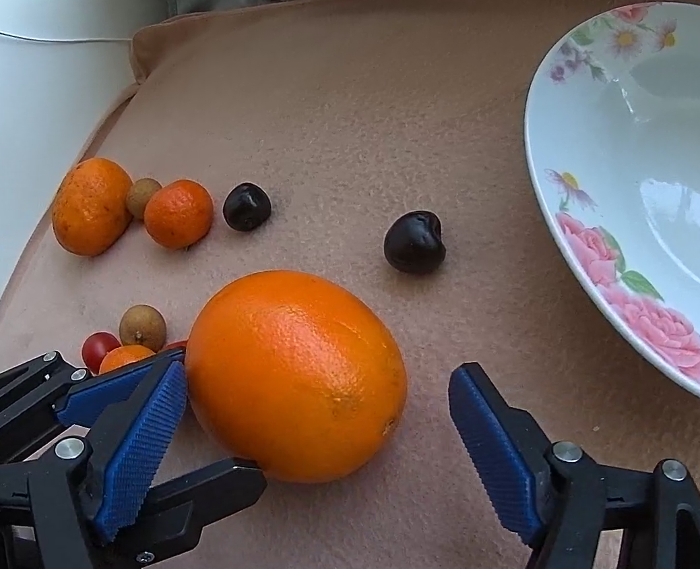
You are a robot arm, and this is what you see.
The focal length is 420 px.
Operator: In this picture, how far from the camera is the glossy white bowl at pixel x=581, y=234 in inches? No need to be exact.
Robot: 4 in
Operator: I need to know which of the big orange at pixel x=298, y=377 and the spot at pixel x=203, y=158 is farther from the camera.
Robot: The spot at pixel x=203, y=158
Operator: Which object lies further away from the lens, the spot at pixel x=300, y=1 or the tabletop at pixel x=378, y=114?
Robot: The spot at pixel x=300, y=1
